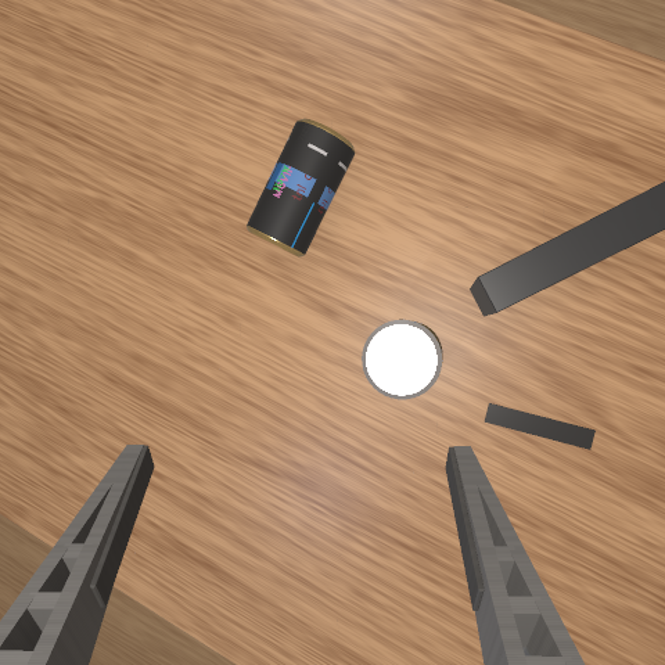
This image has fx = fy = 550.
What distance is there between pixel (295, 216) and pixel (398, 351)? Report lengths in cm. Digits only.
17.4
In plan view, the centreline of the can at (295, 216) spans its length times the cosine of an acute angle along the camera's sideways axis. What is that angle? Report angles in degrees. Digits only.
63
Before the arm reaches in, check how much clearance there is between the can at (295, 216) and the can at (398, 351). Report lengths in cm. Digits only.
11.2
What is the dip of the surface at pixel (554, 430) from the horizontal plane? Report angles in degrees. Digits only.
1
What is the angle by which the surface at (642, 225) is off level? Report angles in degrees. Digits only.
0
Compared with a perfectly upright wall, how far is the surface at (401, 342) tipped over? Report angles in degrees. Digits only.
90
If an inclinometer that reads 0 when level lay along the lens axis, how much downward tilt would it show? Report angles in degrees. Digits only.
79
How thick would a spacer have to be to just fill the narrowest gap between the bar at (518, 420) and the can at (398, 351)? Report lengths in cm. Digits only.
6.0
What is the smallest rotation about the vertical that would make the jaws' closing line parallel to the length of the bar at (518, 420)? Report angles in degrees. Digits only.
13
